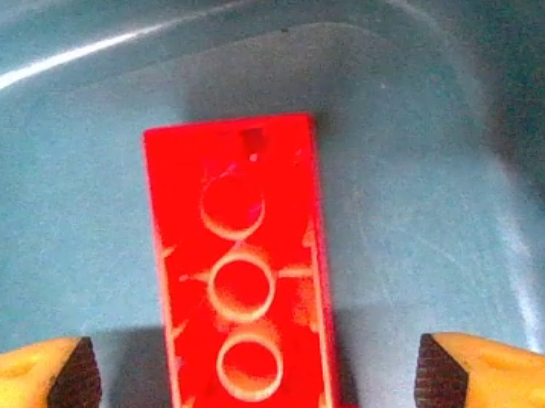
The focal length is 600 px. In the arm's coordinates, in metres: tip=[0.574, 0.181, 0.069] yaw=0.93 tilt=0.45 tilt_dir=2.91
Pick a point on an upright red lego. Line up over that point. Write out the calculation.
Upright red lego: at (244, 274)
Where the gripper would land: (276, 321)
Gap right in the picture: about -0.007 m
Gap up in the picture: about 0.009 m
Picture right, in the arm's axes = (cos(yaw), sin(yaw)) = (cos(0.93), sin(0.93)) = (0.598, 0.802)
Picture up, in the arm's axes = (-sin(yaw), cos(yaw)) = (-0.802, 0.598)
Move = gap right * picture right + gap up * picture up = -0.007 * (0.598, 0.802) + 0.009 * (-0.802, 0.598) = (-0.011, 0.000) m
New position = tip + move = (0.574, 0.181) + (-0.011, 0.000) = (0.563, 0.181) m
Length of the move = sqrt((-0.011)^2 + 0.000^2) = 0.011 m
Lined up before moving (within 0.02 m)? 0.011 < 0.02, so yes
